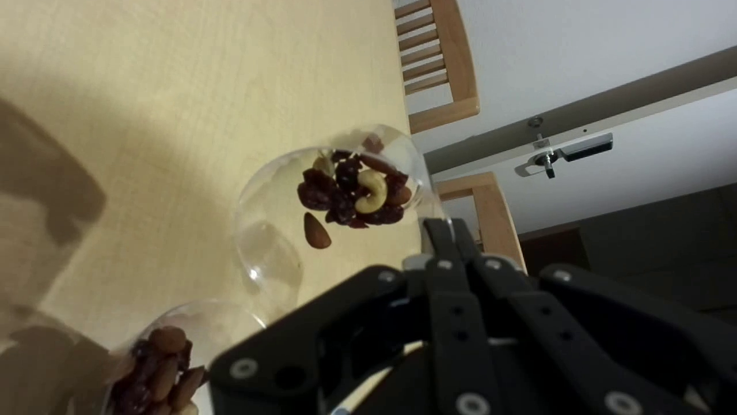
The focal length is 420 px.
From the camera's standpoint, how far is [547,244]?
10.652ft

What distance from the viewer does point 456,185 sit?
2.721 feet

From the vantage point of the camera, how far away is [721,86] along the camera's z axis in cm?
140.2

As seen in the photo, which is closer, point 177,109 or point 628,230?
point 177,109

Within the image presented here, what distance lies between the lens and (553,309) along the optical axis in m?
0.10

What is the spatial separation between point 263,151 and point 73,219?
0.554ft

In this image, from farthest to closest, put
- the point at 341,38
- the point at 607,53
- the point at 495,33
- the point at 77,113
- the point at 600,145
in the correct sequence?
the point at 600,145
the point at 607,53
the point at 495,33
the point at 341,38
the point at 77,113

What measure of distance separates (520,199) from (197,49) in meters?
1.83

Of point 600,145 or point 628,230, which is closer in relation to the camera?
point 600,145

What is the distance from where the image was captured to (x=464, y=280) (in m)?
0.12

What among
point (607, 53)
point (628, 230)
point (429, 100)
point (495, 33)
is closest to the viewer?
point (429, 100)

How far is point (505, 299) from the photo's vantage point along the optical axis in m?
0.10

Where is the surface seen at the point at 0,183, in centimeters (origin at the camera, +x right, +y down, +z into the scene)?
(-16.1, -1.1, 18.4)

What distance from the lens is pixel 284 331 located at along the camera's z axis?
0.10 m

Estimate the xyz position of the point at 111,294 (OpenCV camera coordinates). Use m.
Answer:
(-0.130, 0.043, 0.212)

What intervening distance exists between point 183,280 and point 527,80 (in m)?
1.51

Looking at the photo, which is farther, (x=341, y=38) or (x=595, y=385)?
(x=341, y=38)

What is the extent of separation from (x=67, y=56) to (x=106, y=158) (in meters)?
0.06

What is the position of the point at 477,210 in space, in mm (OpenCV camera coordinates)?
(209, 4, 828)

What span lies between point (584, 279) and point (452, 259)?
0.04 m

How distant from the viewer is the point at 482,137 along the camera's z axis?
1701mm

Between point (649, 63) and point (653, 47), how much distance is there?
7.3 cm

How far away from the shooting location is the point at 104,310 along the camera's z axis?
0.678ft
